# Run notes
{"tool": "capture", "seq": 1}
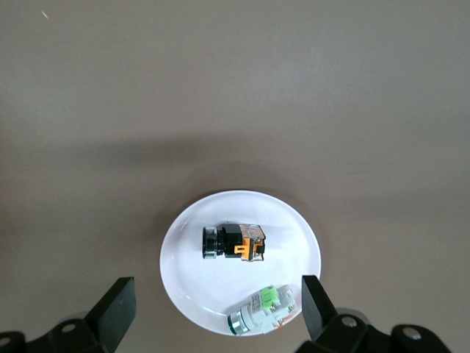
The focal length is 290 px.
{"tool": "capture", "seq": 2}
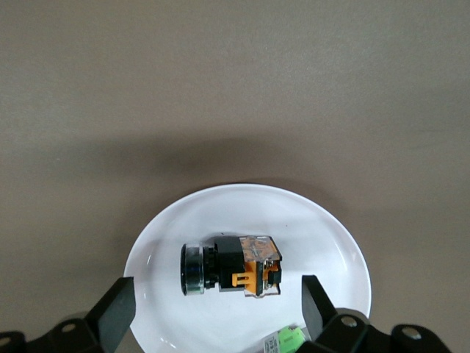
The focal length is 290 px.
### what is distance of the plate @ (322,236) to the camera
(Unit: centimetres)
21.1

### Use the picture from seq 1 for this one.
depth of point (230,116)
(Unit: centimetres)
30.7

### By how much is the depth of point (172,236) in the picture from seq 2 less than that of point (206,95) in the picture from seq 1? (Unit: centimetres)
8.5

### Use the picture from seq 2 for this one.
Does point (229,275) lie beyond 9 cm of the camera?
yes

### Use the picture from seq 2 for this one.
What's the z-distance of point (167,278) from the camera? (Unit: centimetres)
22.6

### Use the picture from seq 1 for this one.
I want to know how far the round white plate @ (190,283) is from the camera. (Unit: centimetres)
34.7

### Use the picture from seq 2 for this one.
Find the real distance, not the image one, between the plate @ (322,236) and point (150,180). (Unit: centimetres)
13.5

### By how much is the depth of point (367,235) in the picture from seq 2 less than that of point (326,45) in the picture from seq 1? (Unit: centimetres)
7.3

